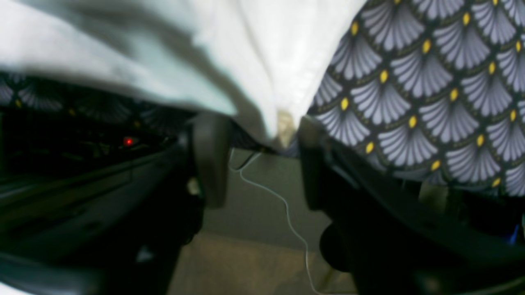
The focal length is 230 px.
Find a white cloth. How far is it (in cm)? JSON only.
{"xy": [227, 56], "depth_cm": 11.0}
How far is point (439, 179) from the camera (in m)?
0.131
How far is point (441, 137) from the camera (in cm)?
12.8
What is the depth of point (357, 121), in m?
0.129
